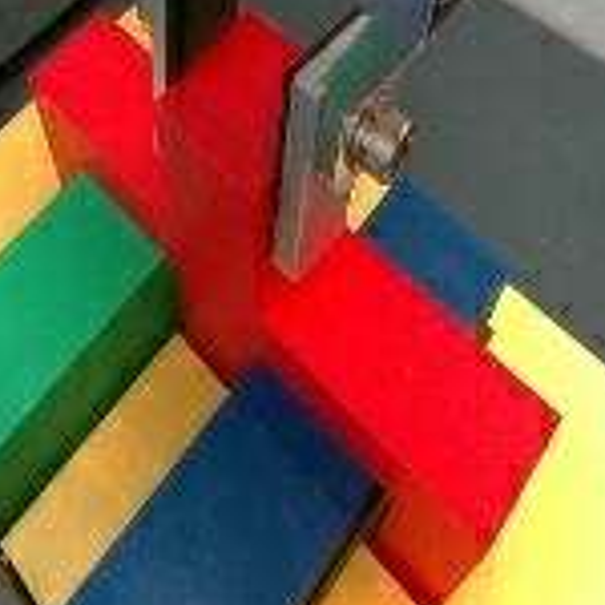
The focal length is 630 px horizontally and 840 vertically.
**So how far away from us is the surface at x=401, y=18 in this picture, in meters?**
0.107

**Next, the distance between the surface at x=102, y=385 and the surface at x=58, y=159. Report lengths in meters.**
0.061

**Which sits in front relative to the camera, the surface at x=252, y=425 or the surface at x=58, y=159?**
surface at x=252, y=425

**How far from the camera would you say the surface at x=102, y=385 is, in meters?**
0.178

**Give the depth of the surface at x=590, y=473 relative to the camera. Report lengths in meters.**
0.186

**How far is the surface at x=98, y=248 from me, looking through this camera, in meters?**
0.174

